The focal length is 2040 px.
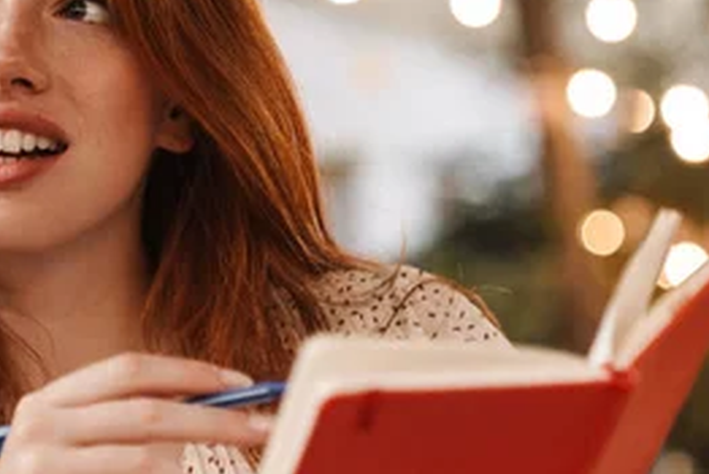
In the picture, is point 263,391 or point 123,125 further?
point 123,125

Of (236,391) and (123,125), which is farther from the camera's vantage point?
(123,125)

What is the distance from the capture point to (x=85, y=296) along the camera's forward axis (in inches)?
61.1

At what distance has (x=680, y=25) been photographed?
233 inches

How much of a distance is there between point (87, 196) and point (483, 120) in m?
7.87

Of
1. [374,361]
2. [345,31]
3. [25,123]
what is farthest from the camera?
[345,31]

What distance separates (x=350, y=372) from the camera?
0.81 meters

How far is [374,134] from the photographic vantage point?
8.38 metres

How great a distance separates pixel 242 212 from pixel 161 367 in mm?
629

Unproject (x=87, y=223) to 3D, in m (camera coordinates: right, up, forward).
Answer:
(-0.19, 0.01, 1.46)

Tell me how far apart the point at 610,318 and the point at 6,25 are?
0.63 meters

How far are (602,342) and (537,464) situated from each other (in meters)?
0.08

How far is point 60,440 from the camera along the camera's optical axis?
1.00 metres

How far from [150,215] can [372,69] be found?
22.2 feet

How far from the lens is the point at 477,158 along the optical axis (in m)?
6.26

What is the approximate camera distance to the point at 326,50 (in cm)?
822

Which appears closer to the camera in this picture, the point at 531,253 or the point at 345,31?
the point at 531,253

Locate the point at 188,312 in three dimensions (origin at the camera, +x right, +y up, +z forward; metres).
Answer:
(-0.13, -0.06, 1.59)

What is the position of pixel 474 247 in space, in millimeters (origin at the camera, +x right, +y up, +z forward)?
(350, -32, 5985)

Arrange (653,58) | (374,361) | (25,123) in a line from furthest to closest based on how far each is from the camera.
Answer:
(653,58) > (25,123) > (374,361)

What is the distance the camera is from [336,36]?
834 centimetres

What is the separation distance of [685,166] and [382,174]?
319cm

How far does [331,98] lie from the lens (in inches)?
323
